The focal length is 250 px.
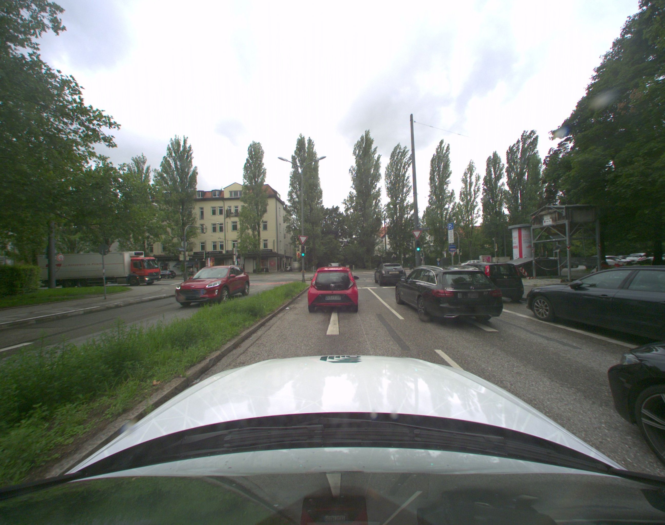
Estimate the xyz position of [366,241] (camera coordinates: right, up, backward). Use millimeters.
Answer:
(6097, 4029, -51596)

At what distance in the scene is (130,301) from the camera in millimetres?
12257

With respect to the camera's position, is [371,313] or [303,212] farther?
[303,212]

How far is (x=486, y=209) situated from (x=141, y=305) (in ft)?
217

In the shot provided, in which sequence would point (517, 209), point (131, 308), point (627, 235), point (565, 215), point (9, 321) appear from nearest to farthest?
point (9, 321) < point (131, 308) < point (565, 215) < point (627, 235) < point (517, 209)

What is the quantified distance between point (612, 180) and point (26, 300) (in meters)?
29.2

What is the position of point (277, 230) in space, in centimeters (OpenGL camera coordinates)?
(-1439, 738, -6024)

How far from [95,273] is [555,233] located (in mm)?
40055

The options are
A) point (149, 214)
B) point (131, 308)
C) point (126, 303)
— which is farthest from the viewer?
point (149, 214)

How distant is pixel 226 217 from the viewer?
59.4 metres

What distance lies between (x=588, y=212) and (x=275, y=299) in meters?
17.1

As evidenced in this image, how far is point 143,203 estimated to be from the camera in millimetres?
13660

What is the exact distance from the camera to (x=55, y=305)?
11.3 metres

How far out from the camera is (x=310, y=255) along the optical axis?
57669 millimetres

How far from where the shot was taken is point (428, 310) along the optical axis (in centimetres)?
617

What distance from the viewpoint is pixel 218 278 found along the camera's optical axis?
11.0 m

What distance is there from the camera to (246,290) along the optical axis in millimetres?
13493

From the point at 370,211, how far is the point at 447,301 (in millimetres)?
42740

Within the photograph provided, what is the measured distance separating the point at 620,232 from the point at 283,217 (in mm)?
59933

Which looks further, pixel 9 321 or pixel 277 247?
pixel 277 247

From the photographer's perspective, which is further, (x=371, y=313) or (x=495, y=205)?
(x=495, y=205)

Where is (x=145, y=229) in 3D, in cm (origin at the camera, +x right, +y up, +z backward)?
(-1193, 195, -1552)

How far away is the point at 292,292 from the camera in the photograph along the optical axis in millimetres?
10854
